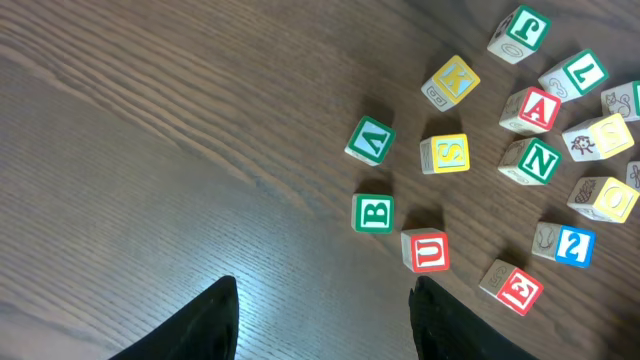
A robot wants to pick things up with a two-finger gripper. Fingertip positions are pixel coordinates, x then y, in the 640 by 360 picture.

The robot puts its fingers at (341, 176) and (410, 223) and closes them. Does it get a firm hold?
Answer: No

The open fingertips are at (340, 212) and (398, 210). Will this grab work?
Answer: Yes

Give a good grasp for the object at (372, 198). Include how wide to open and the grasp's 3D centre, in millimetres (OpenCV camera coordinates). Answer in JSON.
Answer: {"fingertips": [[338, 210], [399, 212]], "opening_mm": 53, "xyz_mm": [41, 26, 283]}

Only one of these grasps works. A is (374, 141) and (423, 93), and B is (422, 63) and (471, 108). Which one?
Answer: B

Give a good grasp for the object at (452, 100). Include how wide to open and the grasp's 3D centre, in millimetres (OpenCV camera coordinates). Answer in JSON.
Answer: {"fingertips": [[419, 67], [469, 109]], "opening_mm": 58, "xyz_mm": [108, -82, 286]}

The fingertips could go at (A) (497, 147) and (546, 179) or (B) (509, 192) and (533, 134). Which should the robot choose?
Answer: A

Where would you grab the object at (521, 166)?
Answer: [[481, 160], [563, 163]]

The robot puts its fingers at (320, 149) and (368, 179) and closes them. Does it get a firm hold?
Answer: No

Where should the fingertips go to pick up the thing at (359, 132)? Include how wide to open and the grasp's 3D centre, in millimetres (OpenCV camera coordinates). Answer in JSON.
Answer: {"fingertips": [[340, 129], [393, 158]], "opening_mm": 53, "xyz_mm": [39, -32, 284]}

